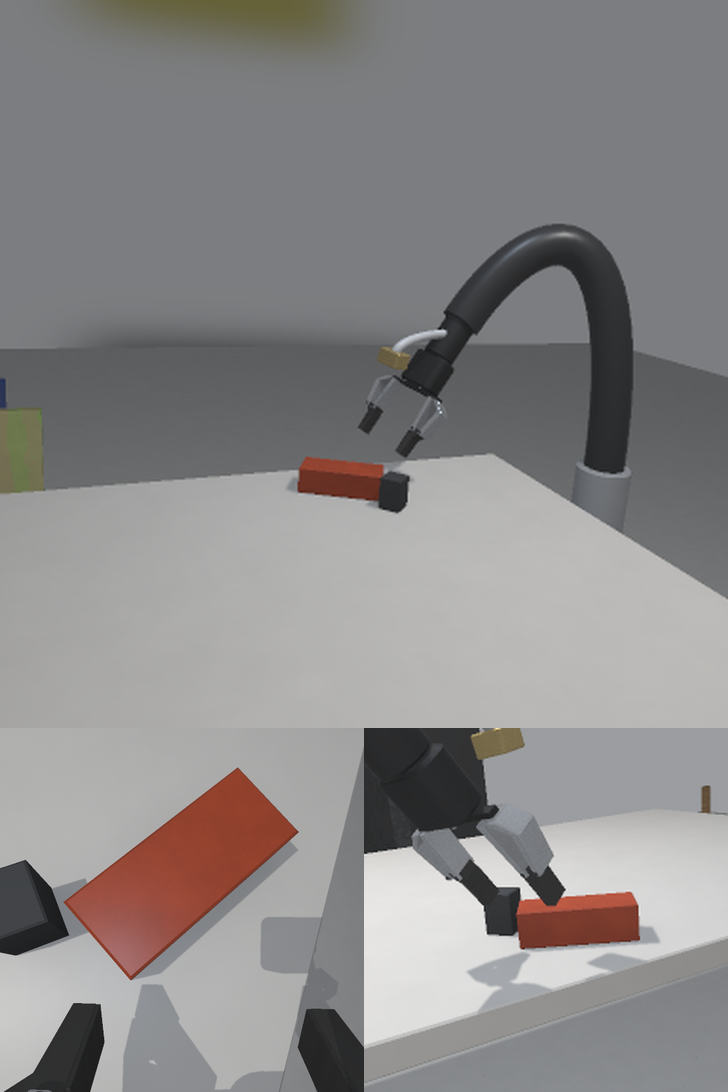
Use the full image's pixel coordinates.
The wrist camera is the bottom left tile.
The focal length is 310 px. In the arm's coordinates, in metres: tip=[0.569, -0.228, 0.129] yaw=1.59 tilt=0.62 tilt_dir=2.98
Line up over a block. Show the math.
Block: at (181, 872)
Spot straight below the gripper: (179, 1010)
Offset right in the image ~ -0.006 m
Offset up in the image ~ 0.072 m
Image right, in the arm's axes = (cos(yaw), sin(yaw)) = (cos(1.59), sin(1.59)) = (-0.019, 1.000)
Image up, in the arm's axes = (-sin(yaw), cos(yaw)) = (-1.000, -0.019)
Move = offset right * image right + offset up * image up = -0.006 * (-0.019, 1.000) + 0.072 * (-1.000, -0.019) = (-0.072, -0.007) m
New position = tip + move = (0.569, -0.228) + (-0.072, -0.007) = (0.497, -0.235) m
Length of the move = sqrt((-0.072)**2 + (-0.007)**2) = 0.072 m
Lined up to begin with (within 0.02 m)? 0.072 >= 0.02, so no
